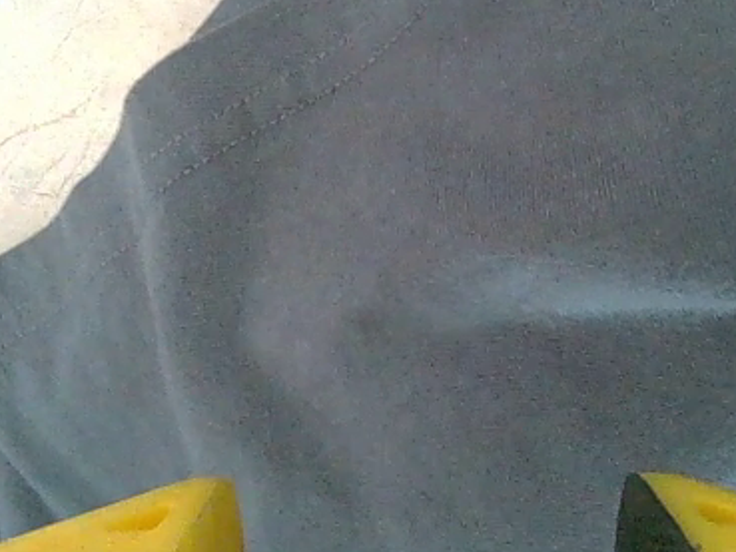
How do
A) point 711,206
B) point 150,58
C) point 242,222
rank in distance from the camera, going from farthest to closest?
1. point 150,58
2. point 242,222
3. point 711,206

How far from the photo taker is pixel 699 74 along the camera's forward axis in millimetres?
101

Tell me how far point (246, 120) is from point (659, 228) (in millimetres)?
77

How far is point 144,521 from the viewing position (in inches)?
3.28

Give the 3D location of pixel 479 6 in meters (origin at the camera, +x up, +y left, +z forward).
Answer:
(0.042, -0.018, 0.119)

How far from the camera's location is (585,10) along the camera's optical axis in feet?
0.357

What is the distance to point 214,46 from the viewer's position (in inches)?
5.67

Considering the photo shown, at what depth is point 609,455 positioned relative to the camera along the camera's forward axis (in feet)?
0.419

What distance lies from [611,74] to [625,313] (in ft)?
0.120

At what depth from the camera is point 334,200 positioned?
138 mm

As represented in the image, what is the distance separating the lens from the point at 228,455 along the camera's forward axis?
0.159 metres

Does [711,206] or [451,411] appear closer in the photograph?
[711,206]

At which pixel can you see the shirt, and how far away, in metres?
(587, 140), 0.111 metres

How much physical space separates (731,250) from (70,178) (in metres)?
0.154

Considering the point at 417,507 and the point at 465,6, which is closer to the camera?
the point at 465,6

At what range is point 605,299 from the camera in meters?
0.116

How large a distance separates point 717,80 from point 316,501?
105mm

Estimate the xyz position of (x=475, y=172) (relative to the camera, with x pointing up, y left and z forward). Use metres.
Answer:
(0.016, -0.017, 0.122)
